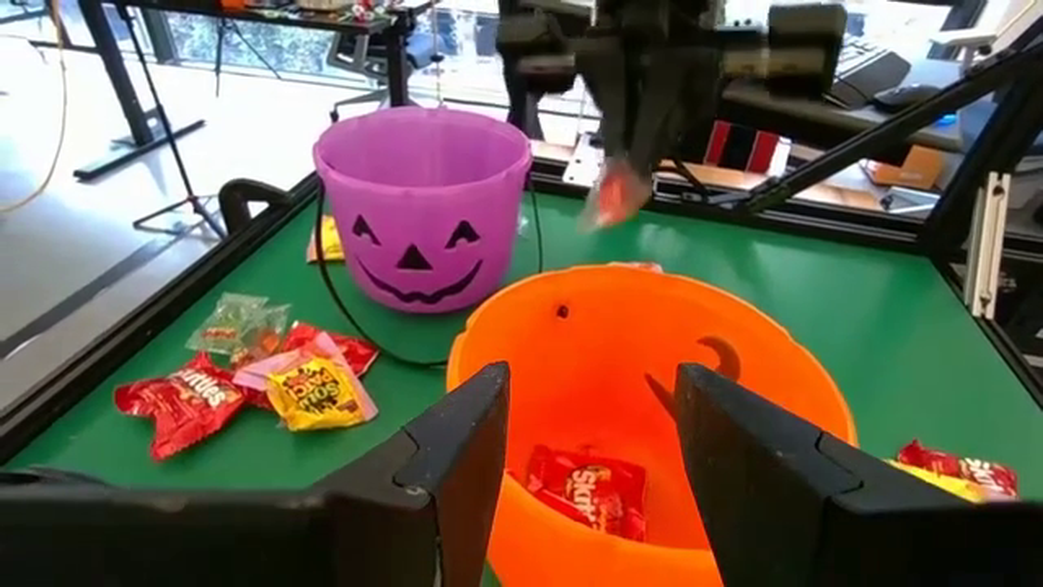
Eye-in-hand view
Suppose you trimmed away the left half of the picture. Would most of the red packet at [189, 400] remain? no
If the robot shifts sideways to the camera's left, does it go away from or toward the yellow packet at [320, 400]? toward
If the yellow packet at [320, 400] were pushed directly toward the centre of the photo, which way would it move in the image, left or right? right
